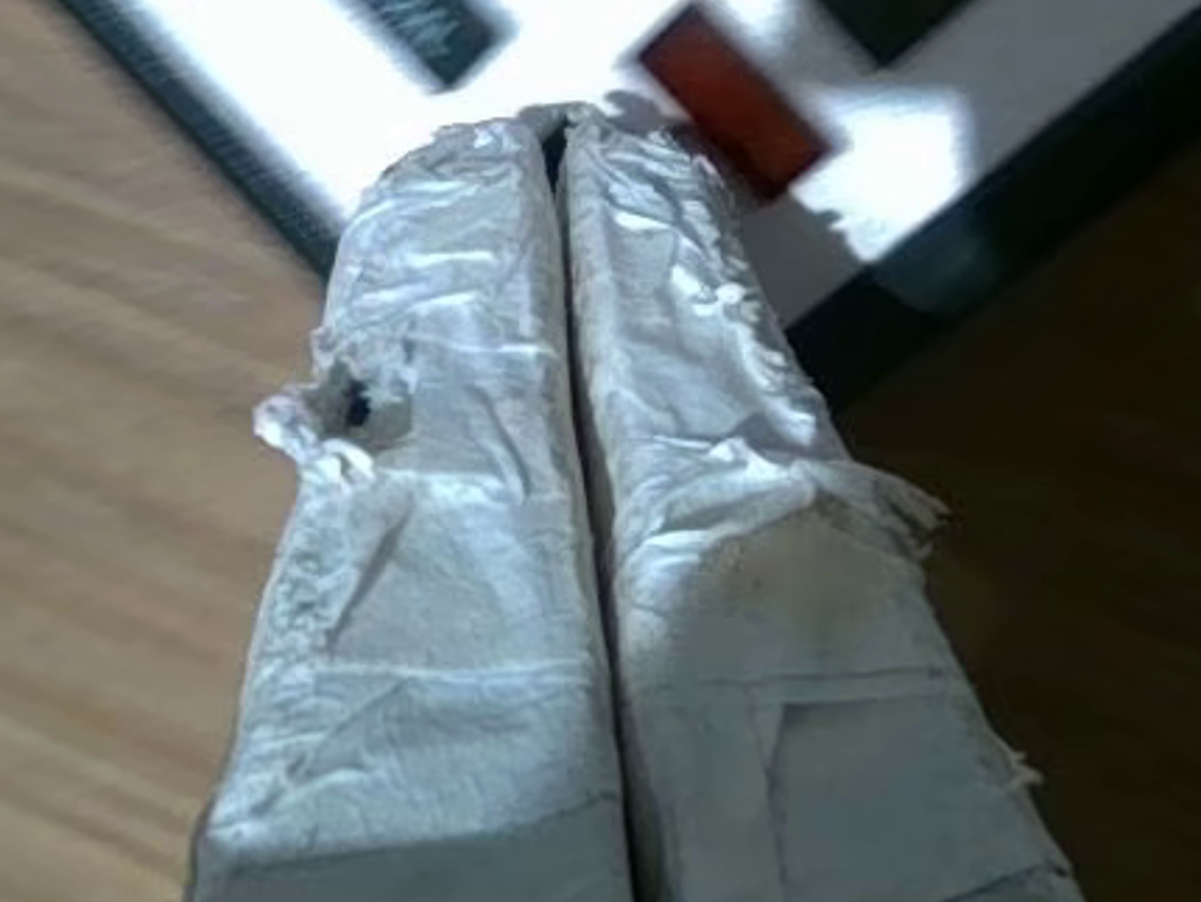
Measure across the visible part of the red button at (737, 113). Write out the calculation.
True span ~ 1.4 cm
Endpoints: (662, 31), (796, 177)
Span in the image = sqrt((796 - 662)**2 + (177 - 31)**2) = 198 px
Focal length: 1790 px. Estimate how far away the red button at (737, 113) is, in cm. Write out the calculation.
Depth = focal length * true span / span in the image = 1790 * 1.4 / 198 = 12.7 cm
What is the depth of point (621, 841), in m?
0.078
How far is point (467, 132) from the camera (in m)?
0.120
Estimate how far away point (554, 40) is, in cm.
12.5
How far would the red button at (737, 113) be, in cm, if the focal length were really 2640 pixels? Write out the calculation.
Depth = focal length * true span / span in the image = 2640 * 1.4 / 198 = 18.7 cm
